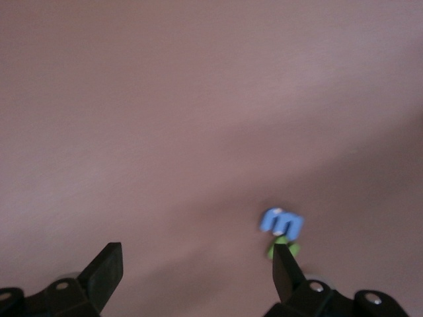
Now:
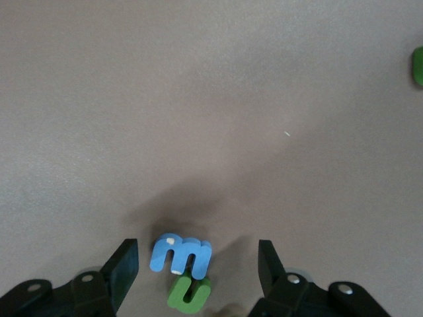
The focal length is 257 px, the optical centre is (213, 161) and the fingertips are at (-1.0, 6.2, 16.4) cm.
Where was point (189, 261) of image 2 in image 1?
[286, 227]
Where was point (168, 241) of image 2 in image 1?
[274, 211]
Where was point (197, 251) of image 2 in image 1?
[293, 220]
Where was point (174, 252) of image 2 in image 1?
[277, 219]
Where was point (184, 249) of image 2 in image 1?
[284, 218]
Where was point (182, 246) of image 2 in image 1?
[283, 215]
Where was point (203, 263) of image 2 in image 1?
[297, 228]
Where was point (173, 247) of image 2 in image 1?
[277, 216]
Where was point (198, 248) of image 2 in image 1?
[294, 218]
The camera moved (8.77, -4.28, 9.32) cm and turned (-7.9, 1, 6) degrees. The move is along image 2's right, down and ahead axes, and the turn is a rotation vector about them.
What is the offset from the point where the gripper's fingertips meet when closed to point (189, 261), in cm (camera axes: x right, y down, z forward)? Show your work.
Same point in image 1: (286, 227)
Lens distortion: small
Corrected for the turn = (286, 227) rotated by (7.9, -1, -6) degrees = (284, 183)
Shift in x = 284 - 189 = 95 px
Pixels from centre = 284 - 213 = 71 px
Depth = (focal length * move right - pixels from centre * move ahead) / shift = (257 * 8.77 - 71 * 9.32) / 95 = (2253.89 - 661.72) / 95 = 1592.17 / 95 = 16.8 cm
Right of the camera = (x - centre x) * depth / focal length = (189 - 213) * 16.8 / 257 = -1.6 cm
Down from the camera = (y - centre y) * depth / focal length = (261 - 161) * 16.8 / 257 = 6.5 cm
From the fingertips = (right, down, depth) - fingertips = (-1.6, 6.5, 16.8) - (-1.0, 6.2, 16.4) = (-0.6, 0.3, 0.4) cm
Would the fingertips close on that exact spot? yes
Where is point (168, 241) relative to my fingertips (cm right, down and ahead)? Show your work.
Same point in image 1: (274, 211)
Lens distortion: small
Corrected for the turn = (274, 211) rotated by (7.9, -1, -6) degrees = (271, 169)
Shift in x = 271 - 168 = 103 px
Pixels from centre = 271 - 213 = 58 px
Depth = (focal length * move right - pixels from centre * move ahead) / shift = (257 * 8.77 - 58 * 9.32) / 103 = (2253.89 - 540.56) / 103 = 1713.33 / 103 = 16.6 cm
Right of the camera = (x - centre x) * depth / focal length = (168 - 213) * 16.6 / 257 = -2.9 cm
Down from the camera = (y - centre y) * depth / focal length = (241 - 161) * 16.6 / 257 = 5.2 cm
From the fingertips = (right, down, depth) - fingertips = (-2.9, 5.2, 16.6) - (-1.0, 6.2, 16.4) = (-1.9, -1.0, 0.2) cm
Would the fingertips close on that exact spot? maybe
